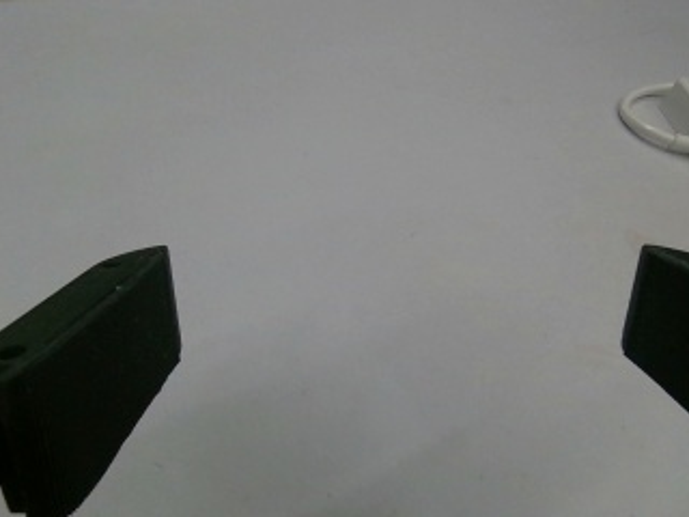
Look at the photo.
distance camera to pixel column 532, row 70: 36 centimetres
pixel column 181, row 194 depth: 23 centimetres
distance from camera to pixel column 44, row 231: 21 centimetres
pixel column 414, row 313 depth value: 20 centimetres
pixel column 575, row 54 distance to camera: 39 centimetres
measured depth of pixel column 343, row 431: 16 centimetres
depth to pixel column 358, row 369: 18 centimetres
